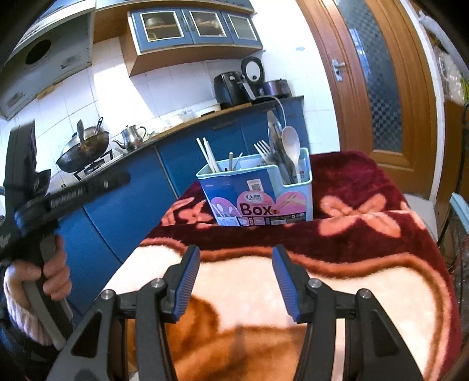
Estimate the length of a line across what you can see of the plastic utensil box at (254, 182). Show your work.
Real size ≈ 12.8 cm
Endpoints: (251, 155), (261, 225)
Apparent size = √((261 - 251)² + (225 - 155)²) = 71 px
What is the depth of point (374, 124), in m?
0.915
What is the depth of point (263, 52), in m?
1.179
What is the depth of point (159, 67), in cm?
93.0
